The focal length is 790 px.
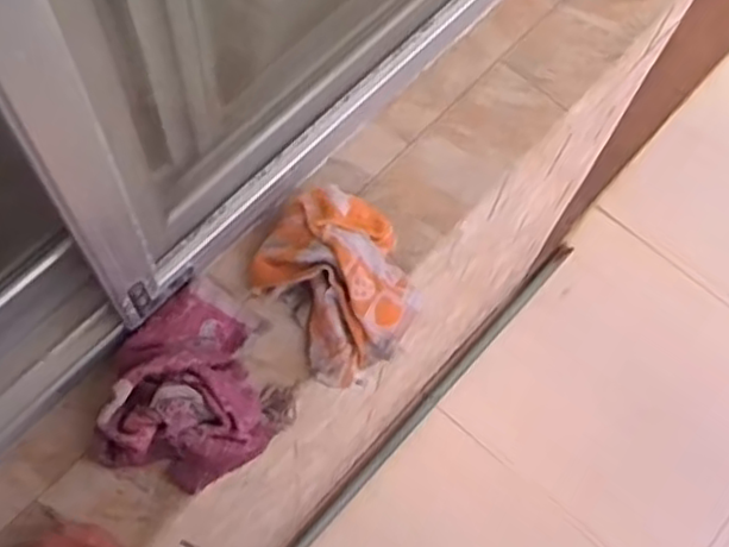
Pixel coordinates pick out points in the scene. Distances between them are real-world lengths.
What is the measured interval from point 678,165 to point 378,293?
5.909 ft

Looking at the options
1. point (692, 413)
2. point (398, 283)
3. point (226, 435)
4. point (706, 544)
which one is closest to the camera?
point (226, 435)

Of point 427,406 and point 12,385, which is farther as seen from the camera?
point 427,406

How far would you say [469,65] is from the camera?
32.17 inches

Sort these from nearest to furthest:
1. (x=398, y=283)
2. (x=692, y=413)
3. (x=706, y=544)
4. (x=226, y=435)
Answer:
(x=226, y=435) < (x=398, y=283) < (x=706, y=544) < (x=692, y=413)

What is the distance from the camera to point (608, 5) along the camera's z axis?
89.3cm

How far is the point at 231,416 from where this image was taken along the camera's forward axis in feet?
2.044

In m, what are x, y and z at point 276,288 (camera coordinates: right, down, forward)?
(-0.078, 0.013, 0.695)

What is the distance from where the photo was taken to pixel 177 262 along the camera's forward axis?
625mm

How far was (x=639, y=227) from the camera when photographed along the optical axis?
2.211m

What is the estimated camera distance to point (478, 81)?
81.2cm

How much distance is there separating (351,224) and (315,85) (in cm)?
12.3

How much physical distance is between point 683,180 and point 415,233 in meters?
1.692

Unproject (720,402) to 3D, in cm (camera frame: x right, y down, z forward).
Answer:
(79.9, 29.1, 180.9)

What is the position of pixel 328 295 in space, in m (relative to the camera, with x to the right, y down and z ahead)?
(-0.030, 0.019, 0.669)

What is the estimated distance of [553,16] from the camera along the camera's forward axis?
0.875m

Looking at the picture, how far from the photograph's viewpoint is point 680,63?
213.0cm

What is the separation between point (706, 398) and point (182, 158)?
61.95 inches

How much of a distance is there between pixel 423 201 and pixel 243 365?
0.787 ft

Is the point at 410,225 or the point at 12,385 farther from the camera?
the point at 410,225

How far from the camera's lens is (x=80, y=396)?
0.629 m

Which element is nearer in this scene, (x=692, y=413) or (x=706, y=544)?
(x=706, y=544)

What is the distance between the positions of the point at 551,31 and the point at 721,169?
1516 mm
